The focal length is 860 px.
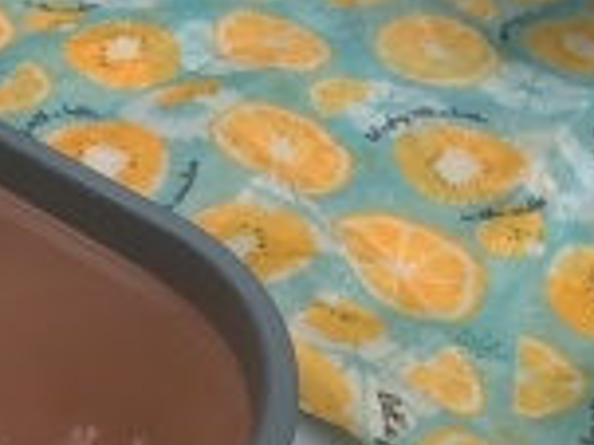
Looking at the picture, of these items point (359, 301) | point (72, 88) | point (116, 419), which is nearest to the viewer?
point (116, 419)

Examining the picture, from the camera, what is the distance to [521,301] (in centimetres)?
28.0

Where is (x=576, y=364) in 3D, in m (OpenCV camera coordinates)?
(0.079, 0.042, 0.264)

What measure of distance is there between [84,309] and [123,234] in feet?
0.075

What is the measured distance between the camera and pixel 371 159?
32.0cm

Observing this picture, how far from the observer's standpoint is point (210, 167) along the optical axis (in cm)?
29.9

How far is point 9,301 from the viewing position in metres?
0.173

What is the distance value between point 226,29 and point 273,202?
0.110m

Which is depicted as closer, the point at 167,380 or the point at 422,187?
the point at 167,380

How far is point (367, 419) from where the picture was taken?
0.228 metres

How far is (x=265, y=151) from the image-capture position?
30.9cm

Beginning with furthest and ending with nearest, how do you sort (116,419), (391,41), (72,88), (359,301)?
(391,41), (72,88), (359,301), (116,419)

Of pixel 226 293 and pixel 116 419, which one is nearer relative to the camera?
pixel 226 293

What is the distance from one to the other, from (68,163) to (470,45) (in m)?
0.276

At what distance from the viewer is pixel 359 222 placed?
29.2 cm

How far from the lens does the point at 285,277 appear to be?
0.264m

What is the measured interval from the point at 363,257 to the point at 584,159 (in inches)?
4.35

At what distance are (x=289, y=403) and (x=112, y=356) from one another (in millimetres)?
54

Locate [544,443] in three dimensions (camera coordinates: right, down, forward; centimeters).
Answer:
(6.5, 5.9, 24.0)

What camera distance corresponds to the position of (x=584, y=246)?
308 millimetres

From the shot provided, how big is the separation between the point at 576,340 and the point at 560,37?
0.605 feet

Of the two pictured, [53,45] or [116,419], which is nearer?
[116,419]

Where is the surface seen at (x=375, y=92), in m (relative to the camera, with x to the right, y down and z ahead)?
(0.029, -0.050, 0.356)
